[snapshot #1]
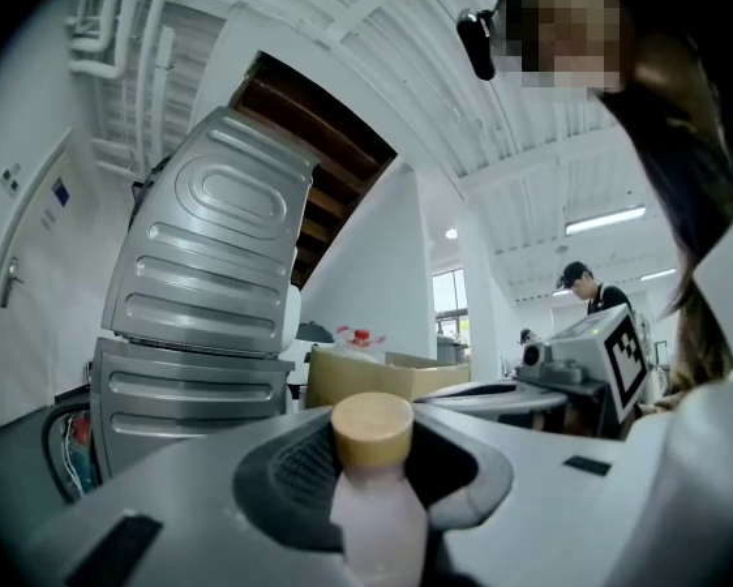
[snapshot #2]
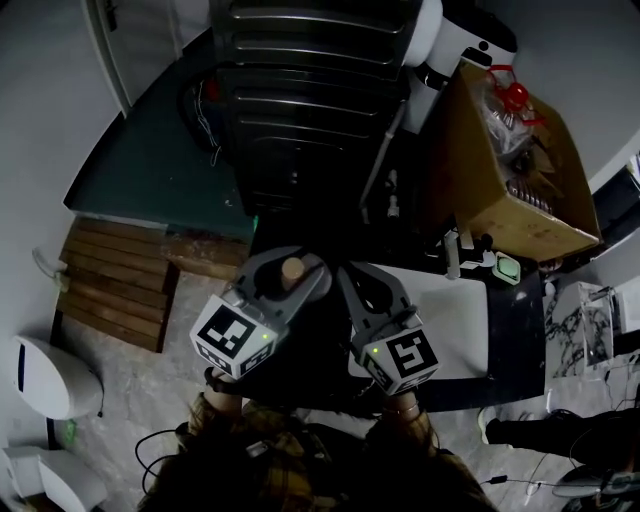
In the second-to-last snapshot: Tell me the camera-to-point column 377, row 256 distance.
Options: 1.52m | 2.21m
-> 1.52m
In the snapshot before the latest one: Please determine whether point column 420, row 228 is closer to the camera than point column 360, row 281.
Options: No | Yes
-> Yes
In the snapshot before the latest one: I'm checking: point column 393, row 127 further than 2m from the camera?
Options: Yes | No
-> No
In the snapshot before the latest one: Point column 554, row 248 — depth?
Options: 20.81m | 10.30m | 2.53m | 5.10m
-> 2.53m
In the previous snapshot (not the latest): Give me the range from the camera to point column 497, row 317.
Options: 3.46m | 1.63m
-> 1.63m
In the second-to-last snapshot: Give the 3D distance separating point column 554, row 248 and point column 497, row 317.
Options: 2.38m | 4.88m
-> 2.38m
